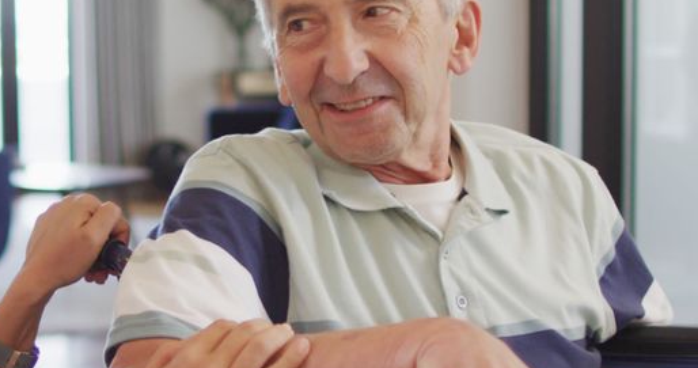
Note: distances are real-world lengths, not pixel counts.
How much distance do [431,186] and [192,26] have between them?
8.17 metres

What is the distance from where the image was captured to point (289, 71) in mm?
1536

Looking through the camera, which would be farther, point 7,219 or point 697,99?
point 7,219

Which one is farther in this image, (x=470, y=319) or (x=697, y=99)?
(x=697, y=99)

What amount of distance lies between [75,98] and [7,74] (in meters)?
0.52

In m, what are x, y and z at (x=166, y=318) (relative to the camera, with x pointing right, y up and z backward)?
(-0.17, -0.13, -1.27)

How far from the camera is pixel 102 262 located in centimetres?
148

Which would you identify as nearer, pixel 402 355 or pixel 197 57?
pixel 402 355

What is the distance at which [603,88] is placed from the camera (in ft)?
10.1

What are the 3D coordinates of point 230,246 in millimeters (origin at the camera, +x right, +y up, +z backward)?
(-120, -63, -1375)

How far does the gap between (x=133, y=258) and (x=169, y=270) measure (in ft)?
0.20

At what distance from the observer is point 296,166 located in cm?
150

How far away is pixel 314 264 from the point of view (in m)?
1.42

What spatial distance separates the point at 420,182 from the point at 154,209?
7532mm

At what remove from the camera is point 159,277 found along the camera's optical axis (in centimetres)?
131

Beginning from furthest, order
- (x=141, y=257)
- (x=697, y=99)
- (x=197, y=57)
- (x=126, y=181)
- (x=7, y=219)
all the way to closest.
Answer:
1. (x=197, y=57)
2. (x=126, y=181)
3. (x=7, y=219)
4. (x=697, y=99)
5. (x=141, y=257)

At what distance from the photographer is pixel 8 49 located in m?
9.21

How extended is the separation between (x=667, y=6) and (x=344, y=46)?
1502 millimetres

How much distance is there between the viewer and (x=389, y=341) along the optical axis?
112cm

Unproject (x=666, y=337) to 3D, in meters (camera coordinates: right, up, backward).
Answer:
(0.35, -0.17, -1.53)

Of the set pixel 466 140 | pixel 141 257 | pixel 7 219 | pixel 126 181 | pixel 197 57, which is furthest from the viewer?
pixel 197 57

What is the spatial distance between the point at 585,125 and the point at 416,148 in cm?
157

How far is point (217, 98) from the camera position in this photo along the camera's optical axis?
962cm
